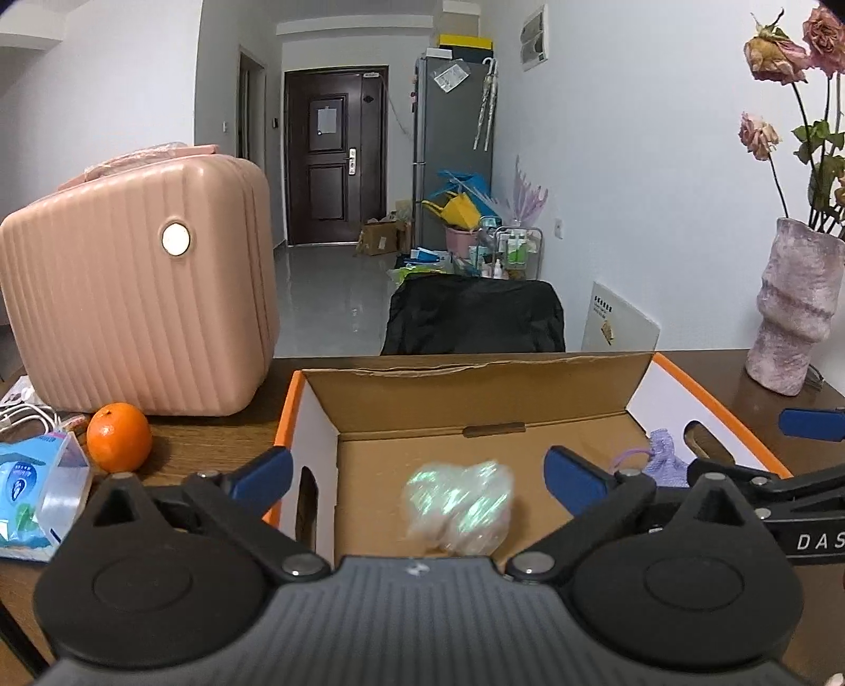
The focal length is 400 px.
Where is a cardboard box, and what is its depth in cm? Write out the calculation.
Pixel: (376, 239)
Endpoints: (359, 238), (397, 238)
Span in pixels = 397 − 359 = 38 px
True span ≈ 39.7 cm
Depth = focal length × true span / span in pixels = 400 × 39.7 / 38 = 417.9 cm
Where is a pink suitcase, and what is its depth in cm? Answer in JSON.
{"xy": [139, 277], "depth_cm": 25.7}
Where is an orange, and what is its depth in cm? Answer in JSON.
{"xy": [119, 434], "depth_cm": 24.8}
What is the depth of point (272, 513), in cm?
17.2
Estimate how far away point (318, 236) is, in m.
4.45
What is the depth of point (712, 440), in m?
0.25
